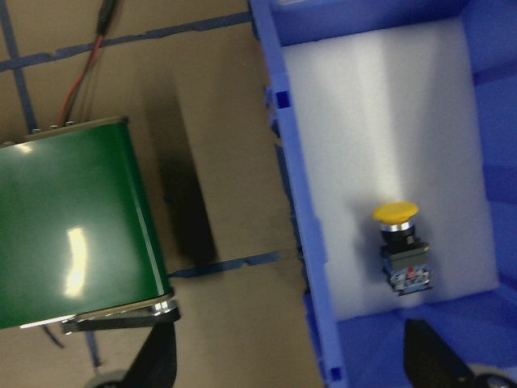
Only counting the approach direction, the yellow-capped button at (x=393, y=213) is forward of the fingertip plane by 0.175 metres.
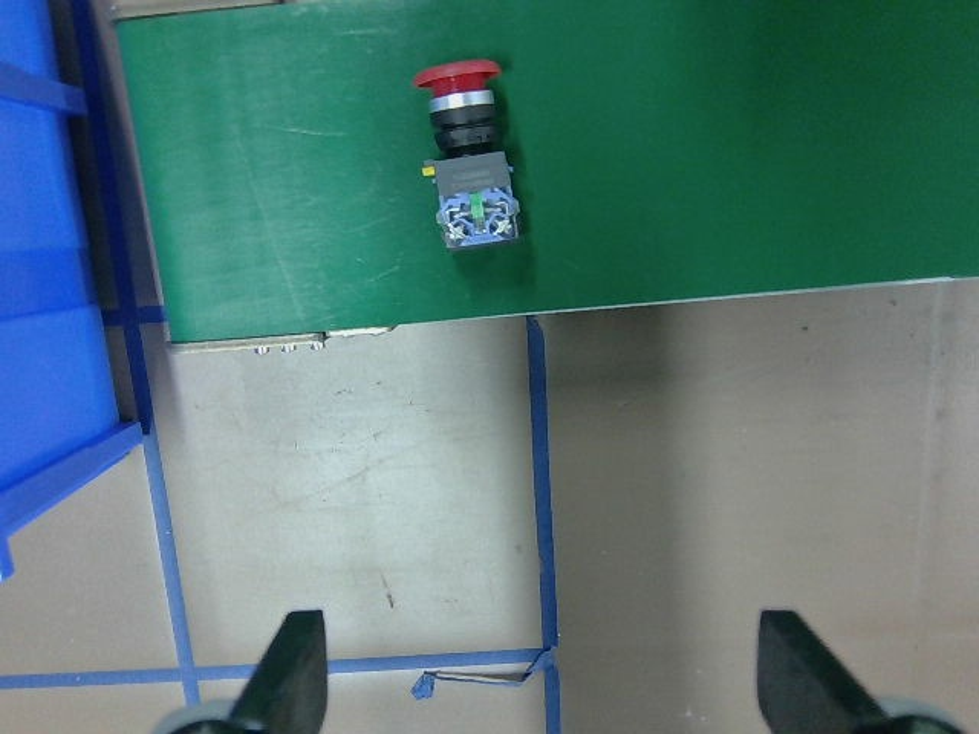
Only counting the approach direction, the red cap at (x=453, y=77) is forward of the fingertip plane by 0.177 metres.
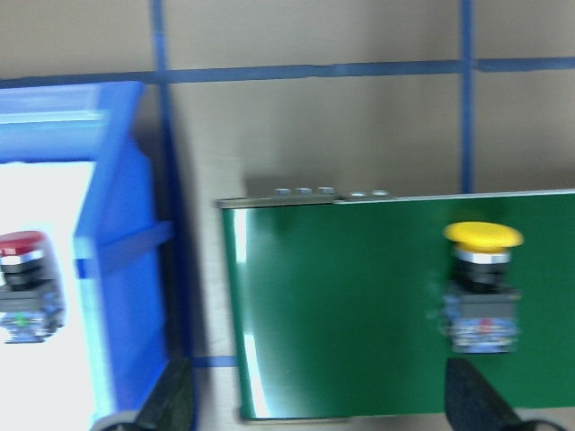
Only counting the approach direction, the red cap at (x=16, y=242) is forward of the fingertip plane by 0.128 metres.
